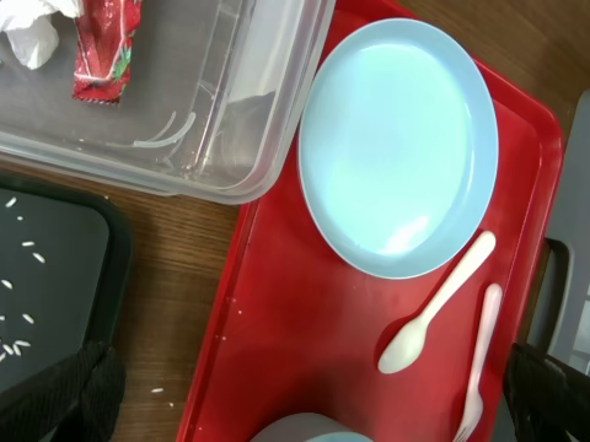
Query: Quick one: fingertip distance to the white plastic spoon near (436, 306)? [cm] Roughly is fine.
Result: 27 centimetres
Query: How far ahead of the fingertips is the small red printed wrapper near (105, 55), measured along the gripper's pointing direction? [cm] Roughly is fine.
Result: 14 centimetres
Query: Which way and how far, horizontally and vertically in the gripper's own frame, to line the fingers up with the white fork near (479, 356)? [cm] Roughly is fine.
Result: 16 centimetres right, 20 centimetres down
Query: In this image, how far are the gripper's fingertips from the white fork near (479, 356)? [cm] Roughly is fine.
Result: 33 centimetres
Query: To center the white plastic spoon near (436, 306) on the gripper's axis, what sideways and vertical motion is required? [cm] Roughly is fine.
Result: 10 centimetres right, 14 centimetres down
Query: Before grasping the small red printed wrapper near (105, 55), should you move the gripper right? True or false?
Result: False
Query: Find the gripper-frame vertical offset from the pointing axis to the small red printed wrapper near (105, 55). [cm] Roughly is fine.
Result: 6 centimetres up
